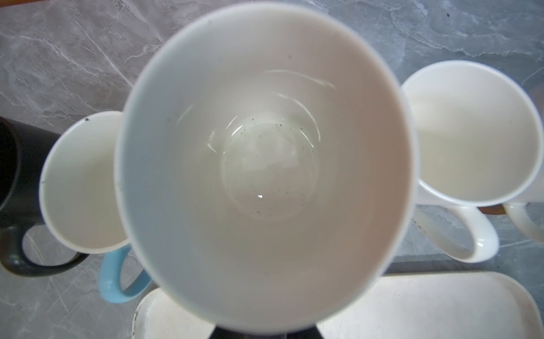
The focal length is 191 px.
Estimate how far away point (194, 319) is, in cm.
20.1
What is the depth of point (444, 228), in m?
0.199
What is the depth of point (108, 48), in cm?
27.0
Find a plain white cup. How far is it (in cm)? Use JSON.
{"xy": [471, 132], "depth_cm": 13.5}
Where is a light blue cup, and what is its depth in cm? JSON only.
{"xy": [83, 181], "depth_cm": 14.1}
